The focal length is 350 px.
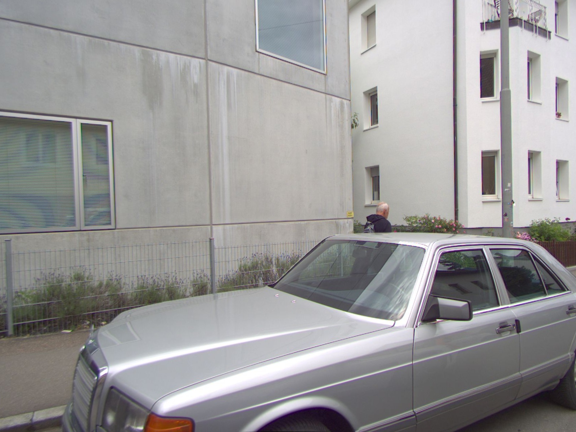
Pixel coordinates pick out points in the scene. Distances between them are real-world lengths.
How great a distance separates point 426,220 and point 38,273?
10083mm

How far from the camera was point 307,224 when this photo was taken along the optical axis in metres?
8.14

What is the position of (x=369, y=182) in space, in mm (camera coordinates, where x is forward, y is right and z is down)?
(15667, 3585, -1432)

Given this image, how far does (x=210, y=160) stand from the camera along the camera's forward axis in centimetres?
653

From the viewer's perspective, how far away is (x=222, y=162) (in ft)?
21.9

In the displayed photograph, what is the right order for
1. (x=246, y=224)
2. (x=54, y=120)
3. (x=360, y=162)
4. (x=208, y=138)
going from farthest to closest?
(x=360, y=162), (x=246, y=224), (x=208, y=138), (x=54, y=120)

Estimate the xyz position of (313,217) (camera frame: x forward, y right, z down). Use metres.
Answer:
(8.33, 0.61, 0.05)

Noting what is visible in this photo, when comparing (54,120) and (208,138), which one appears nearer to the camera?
(54,120)

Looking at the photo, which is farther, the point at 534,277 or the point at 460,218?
the point at 460,218

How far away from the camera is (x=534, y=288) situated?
3.16 m

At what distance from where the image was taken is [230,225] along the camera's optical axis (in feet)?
22.3

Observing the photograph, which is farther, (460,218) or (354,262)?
(460,218)

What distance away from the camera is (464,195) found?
37.4 ft

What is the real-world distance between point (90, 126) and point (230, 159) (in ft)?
7.70

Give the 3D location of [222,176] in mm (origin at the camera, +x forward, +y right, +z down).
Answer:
(6682, -1236, -712)

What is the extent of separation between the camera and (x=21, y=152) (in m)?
15.3

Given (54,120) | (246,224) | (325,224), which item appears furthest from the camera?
(325,224)

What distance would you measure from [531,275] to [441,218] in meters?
9.43

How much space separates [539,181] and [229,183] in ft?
37.4

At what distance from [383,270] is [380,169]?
1160cm

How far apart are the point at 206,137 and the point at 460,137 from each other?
8.69m

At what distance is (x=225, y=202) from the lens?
6.74m

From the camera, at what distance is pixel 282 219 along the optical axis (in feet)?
25.3
